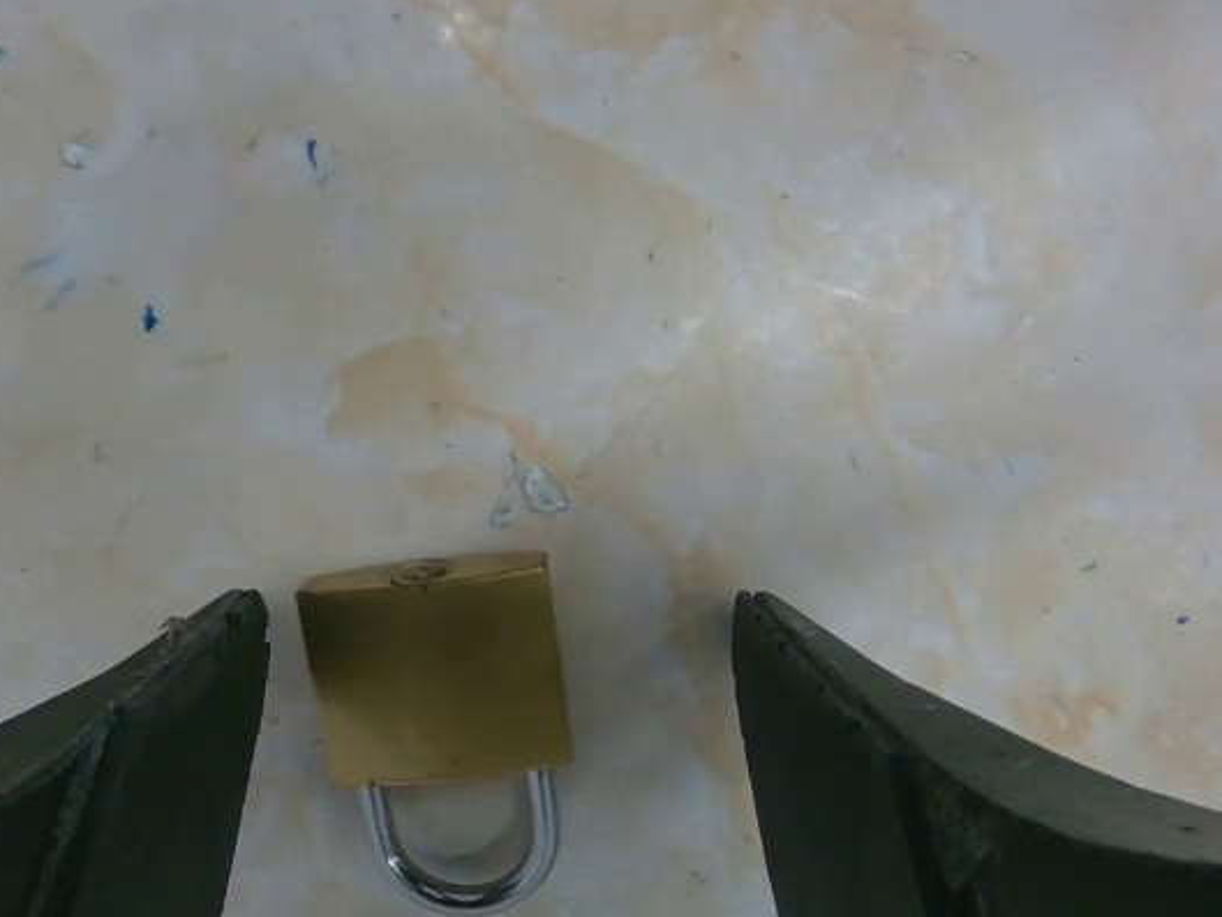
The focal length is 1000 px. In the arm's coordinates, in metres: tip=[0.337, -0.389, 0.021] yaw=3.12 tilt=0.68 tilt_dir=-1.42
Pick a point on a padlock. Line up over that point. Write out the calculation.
Padlock: at (430, 631)
Going straight down, the gripper lands at: (499, 624)
Gap right in the image ≈ -0.009 m
Gap up in the image ≈ 0.001 m
Image right, in the arm's axes = (cos(yaw), sin(yaw)) = (cos(3.12), sin(3.12)) = (-1.000, 0.022)
Image up, in the arm's axes = (-sin(yaw), cos(yaw)) = (-0.022, -1.000)
Move = gap right × image right + gap up × image up = -0.009 × (-1.000, 0.022) + 0.001 × (-0.022, -1.000) = (0.009, -0.001) m
New position = tip + move = (0.337, -0.389) + (0.009, -0.001) = (0.346, -0.390) m
Length of the move = √(0.009² + (-0.001)²) = 0.009 m
Lined up before moving (within 0.02 m)? 0.009 < 0.02, so yes
